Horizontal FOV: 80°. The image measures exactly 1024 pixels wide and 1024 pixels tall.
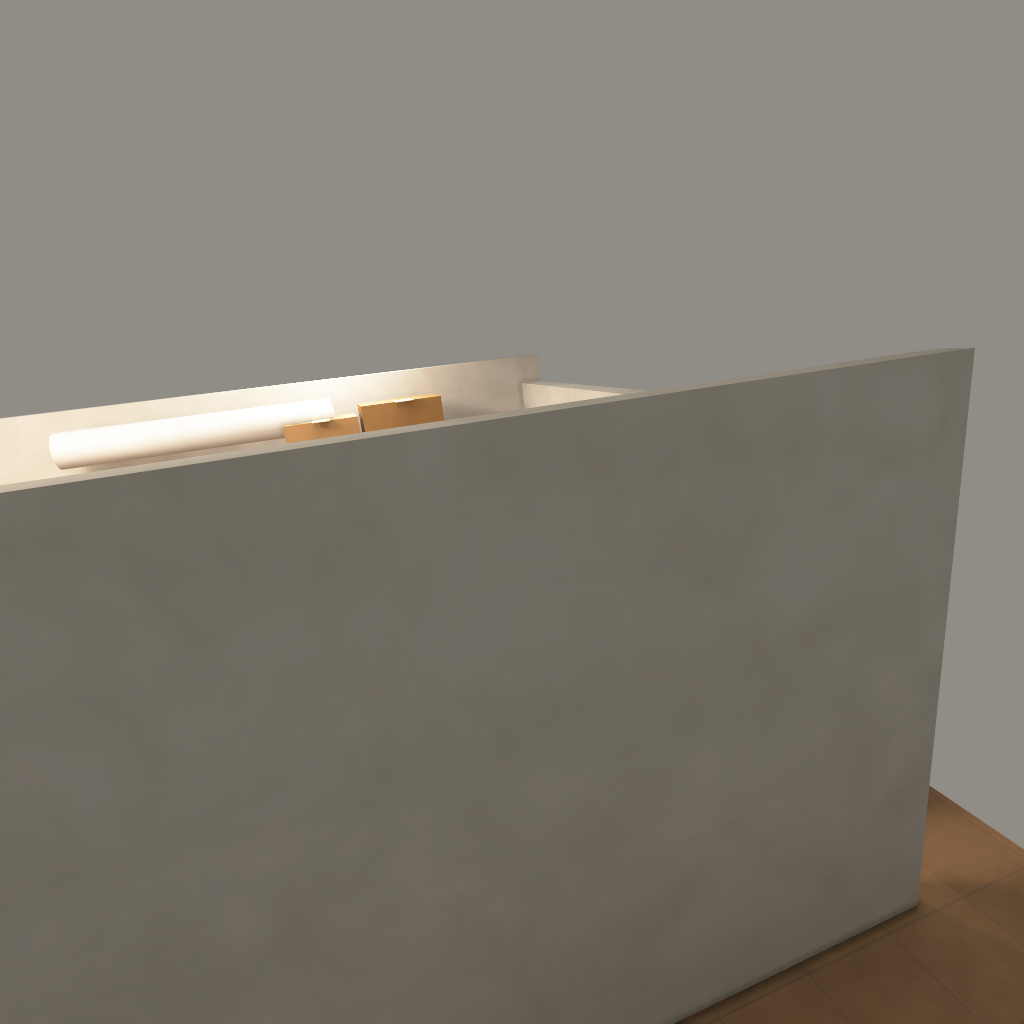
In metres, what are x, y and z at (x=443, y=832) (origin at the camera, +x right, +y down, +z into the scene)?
(-0.160, 0.749, 1.416)

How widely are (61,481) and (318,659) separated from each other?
548 millimetres

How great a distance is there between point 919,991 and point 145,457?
437.9cm

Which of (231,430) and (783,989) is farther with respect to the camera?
(231,430)

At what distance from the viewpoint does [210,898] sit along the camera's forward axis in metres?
1.267

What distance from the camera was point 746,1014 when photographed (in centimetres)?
185.4

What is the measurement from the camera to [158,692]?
3.732 ft

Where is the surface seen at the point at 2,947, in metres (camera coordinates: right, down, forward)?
(-0.970, 0.829, 1.154)

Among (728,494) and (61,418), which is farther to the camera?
(61,418)

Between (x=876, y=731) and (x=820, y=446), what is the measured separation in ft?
3.120

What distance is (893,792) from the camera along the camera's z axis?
1933mm

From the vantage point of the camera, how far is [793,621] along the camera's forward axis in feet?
5.314

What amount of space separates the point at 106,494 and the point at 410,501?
520 millimetres

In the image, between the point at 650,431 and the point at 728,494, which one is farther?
the point at 728,494

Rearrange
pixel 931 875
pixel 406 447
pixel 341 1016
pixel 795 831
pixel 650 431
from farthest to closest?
pixel 931 875, pixel 795 831, pixel 341 1016, pixel 650 431, pixel 406 447

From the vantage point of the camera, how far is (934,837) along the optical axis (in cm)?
238.4

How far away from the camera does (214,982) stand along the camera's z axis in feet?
4.316

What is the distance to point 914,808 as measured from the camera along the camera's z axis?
1.990m

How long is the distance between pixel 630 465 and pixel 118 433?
3486 millimetres

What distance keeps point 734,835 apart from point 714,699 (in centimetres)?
47.2

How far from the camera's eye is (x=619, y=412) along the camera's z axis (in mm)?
1311

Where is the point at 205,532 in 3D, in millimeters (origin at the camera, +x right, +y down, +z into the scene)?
(-556, 37, 1099)

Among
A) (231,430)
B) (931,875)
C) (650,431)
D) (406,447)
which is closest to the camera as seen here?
(406,447)
